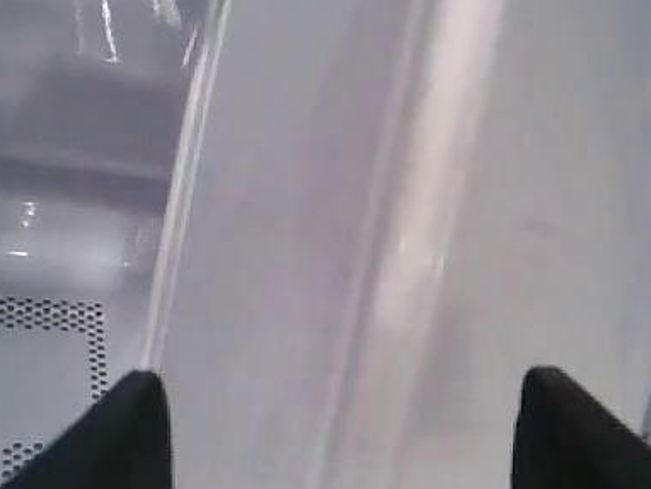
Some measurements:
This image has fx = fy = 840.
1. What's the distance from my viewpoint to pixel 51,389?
roughly 330 mm
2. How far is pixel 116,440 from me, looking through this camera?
roughly 95 mm
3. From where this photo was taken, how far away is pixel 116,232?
roughly 387 mm
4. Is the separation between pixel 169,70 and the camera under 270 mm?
no
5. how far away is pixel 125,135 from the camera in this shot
roughly 398 mm
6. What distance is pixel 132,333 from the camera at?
roughly 360 mm
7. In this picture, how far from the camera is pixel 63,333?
roughly 352 mm
